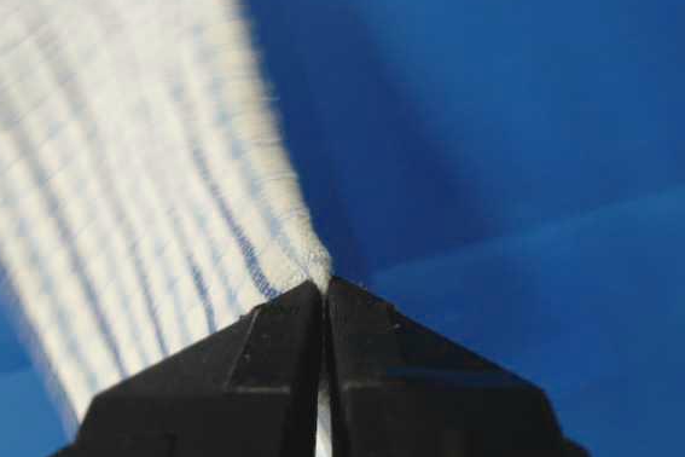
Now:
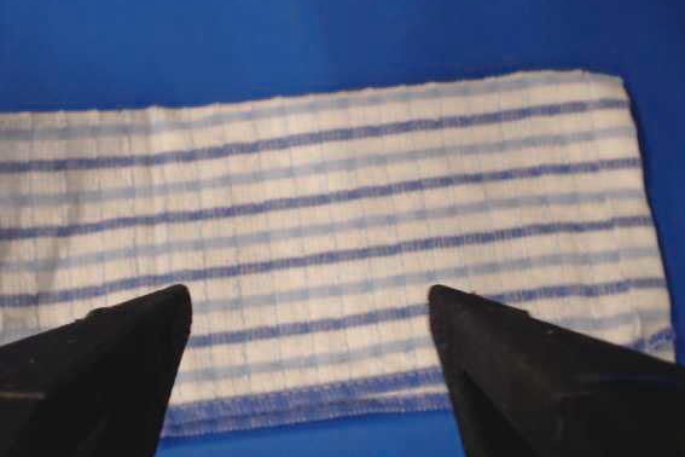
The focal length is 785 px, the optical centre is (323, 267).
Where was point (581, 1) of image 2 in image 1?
out of view
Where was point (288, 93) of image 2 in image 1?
out of view
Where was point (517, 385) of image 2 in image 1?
on the gripper
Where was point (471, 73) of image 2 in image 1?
out of view
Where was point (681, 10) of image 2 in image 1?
out of view
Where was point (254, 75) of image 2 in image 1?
out of view
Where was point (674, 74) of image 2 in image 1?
out of view
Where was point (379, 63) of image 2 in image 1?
out of view
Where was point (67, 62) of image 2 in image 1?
out of view
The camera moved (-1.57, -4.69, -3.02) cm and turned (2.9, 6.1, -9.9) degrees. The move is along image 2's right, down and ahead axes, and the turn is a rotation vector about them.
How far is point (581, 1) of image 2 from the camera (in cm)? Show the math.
Match in image 1: out of view, so can't triangulate
Estimated depth ≈ 36.9 cm
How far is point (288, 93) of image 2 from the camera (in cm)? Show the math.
Match in image 1: out of view, so can't triangulate
Estimated depth ≈ 34.1 cm
